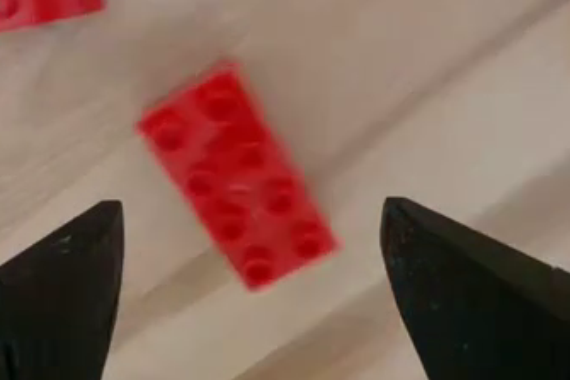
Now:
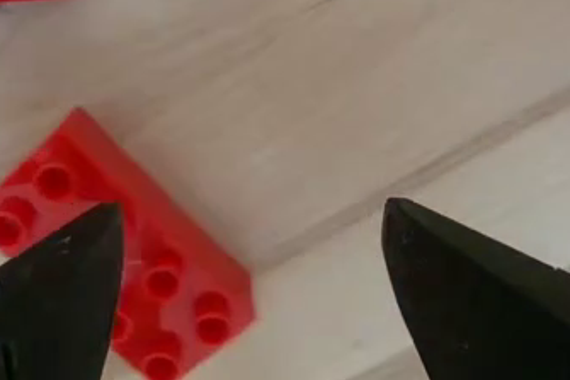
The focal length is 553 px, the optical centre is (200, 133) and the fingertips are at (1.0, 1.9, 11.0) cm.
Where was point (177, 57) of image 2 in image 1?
[192, 42]
